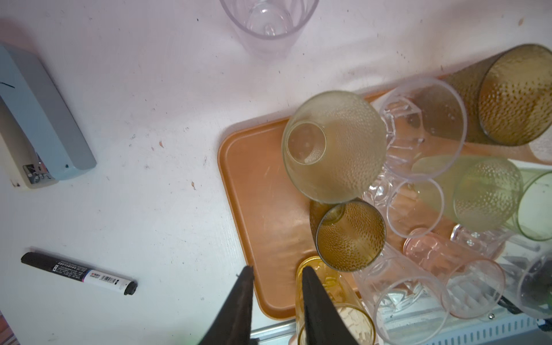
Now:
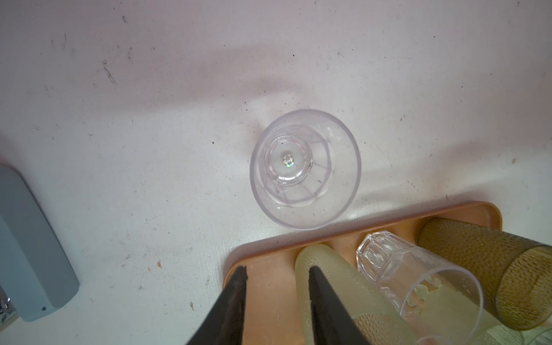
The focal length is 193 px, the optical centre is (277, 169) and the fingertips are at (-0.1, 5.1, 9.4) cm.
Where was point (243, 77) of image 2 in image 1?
out of view
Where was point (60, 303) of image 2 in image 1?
[81, 166]
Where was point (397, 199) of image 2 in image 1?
[386, 72]
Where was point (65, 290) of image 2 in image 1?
[84, 159]
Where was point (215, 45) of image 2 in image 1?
out of view
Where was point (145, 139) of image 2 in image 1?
[137, 20]
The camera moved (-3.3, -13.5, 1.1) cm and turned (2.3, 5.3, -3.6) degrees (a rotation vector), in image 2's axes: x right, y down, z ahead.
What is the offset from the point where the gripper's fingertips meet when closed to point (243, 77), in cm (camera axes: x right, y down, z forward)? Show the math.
In image 1: out of view, so can't triangulate
Estimated depth ≈ 20.8 cm
Right of the camera ≈ -3.6 cm
Down from the camera ≈ -9.3 cm
From the fingertips = (right, down, depth) - fingertips = (-3.6, -9.3, 20.8) - (-0.1, 5.1, 9.4) = (-3.5, -14.4, 11.4) cm
Between the fingers? no
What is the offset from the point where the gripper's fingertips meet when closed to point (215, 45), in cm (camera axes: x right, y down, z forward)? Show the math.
In image 1: out of view, so can't triangulate
Estimated depth ≈ 20.1 cm
Right of the camera ≈ -6.5 cm
Down from the camera ≈ -12.0 cm
From the fingertips = (right, down, depth) - fingertips = (-6.5, -12.0, 20.1) - (-0.1, 5.1, 9.4) = (-6.4, -17.1, 10.7) cm
Between the fingers? no
